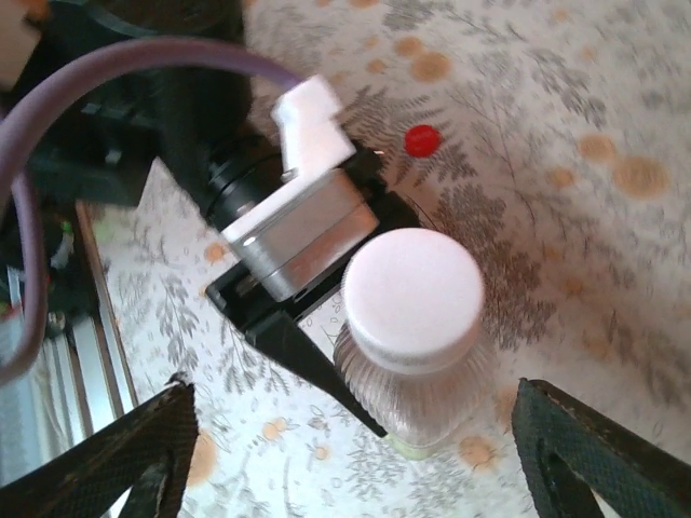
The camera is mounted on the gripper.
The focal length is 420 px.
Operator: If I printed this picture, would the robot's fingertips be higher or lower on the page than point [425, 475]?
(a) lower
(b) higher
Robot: (b)
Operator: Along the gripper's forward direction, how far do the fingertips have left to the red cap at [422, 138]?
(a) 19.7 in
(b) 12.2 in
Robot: (b)
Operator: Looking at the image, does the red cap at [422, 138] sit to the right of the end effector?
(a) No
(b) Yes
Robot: (b)
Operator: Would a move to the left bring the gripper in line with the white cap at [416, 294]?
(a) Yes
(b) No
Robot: (b)
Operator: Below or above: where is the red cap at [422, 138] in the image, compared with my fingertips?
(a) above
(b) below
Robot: (a)
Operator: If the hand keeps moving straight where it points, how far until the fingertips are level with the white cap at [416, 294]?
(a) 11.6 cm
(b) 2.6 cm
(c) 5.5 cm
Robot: (b)
